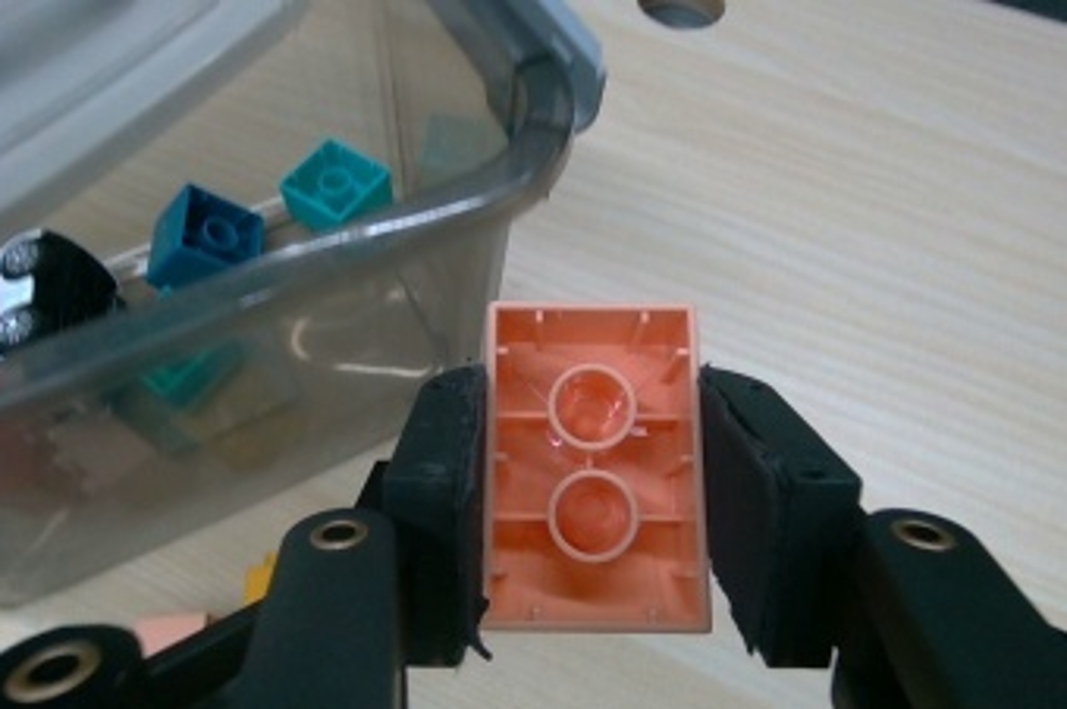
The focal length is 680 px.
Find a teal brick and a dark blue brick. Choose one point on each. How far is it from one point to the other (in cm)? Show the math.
Teal brick: at (337, 183), depth ≈ 28.0 cm
Dark blue brick: at (205, 236), depth ≈ 25.9 cm
Gap in the image plane ≈ 5.2 cm
Depth gap = 28.0 - 25.9 = 2.1 cm
Total distance = sqrt(gap in the image plane^2 + depth gap^2) = sqrt(5.2^2 + 2.1^2) = 5.6 cm
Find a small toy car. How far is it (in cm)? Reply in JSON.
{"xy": [23, 290], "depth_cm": 22.1}
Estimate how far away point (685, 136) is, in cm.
33.1
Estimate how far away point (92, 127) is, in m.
0.309
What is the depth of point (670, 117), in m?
0.337
